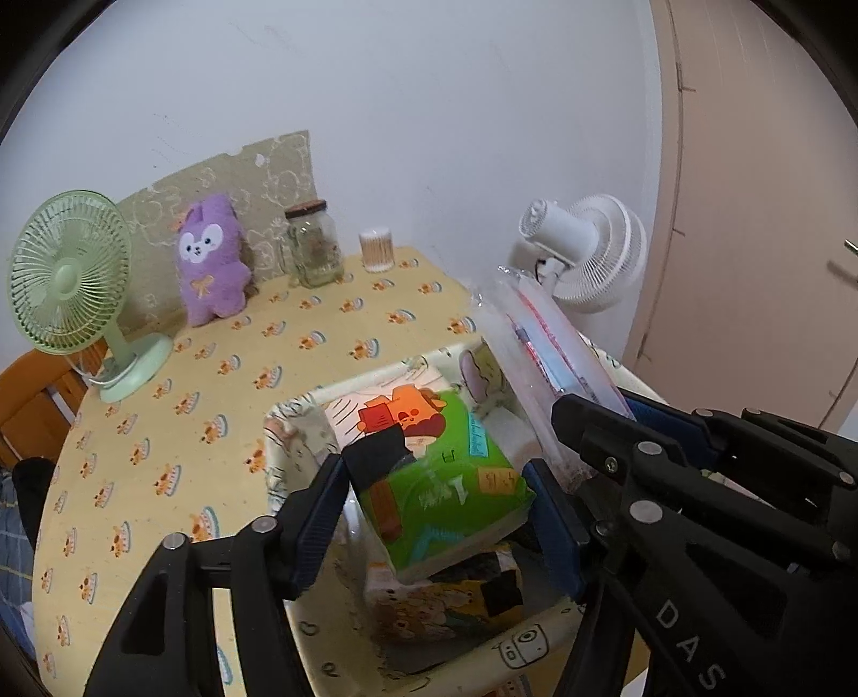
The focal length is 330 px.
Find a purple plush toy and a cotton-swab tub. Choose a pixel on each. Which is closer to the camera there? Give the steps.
Purple plush toy: at (212, 263), depth ≈ 43.6 cm
Cotton-swab tub: at (377, 250), depth ≈ 53.4 cm
Comparison: 43.6 < 53.4
Closer to the camera: purple plush toy
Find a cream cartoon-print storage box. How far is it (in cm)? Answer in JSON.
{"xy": [293, 429], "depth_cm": 16.6}
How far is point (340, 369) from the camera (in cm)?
35.1
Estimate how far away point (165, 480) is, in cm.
23.8
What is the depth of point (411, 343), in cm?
37.7
